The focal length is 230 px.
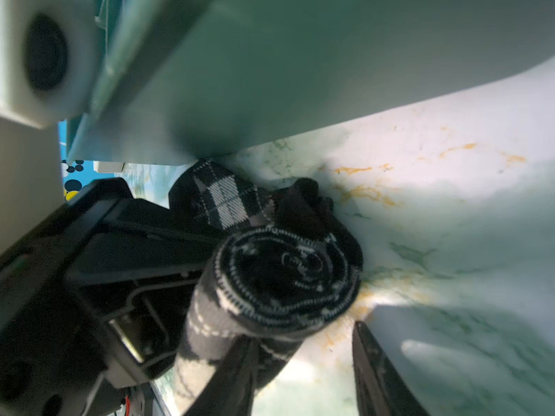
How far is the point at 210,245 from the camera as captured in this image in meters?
0.104

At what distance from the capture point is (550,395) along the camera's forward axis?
55 millimetres

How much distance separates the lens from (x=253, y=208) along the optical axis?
13.2cm

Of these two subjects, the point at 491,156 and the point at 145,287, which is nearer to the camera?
the point at 491,156

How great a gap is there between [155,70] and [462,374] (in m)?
0.117

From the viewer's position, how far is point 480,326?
66mm

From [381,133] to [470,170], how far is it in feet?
0.111

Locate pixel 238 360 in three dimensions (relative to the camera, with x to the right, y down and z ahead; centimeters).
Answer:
(-1.1, 4.3, 7.3)

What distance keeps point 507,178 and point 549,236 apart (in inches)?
0.68

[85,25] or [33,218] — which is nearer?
[85,25]

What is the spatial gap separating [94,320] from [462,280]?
0.126 metres

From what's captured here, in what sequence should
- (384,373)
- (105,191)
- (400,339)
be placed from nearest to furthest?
(384,373), (400,339), (105,191)

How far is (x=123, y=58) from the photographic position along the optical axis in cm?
4.9

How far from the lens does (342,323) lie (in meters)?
0.105

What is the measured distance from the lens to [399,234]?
0.278 feet

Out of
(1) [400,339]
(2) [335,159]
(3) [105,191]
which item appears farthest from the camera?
(3) [105,191]

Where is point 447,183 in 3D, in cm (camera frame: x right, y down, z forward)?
(5.7, -0.8, 7.2)

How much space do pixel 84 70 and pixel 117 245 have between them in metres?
0.055

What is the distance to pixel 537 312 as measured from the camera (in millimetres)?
56

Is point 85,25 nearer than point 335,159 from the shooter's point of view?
Yes

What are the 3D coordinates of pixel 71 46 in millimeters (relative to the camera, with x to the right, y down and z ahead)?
(-54, -41, 68)

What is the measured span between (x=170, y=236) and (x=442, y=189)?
4.21 inches

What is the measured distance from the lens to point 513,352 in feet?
0.198
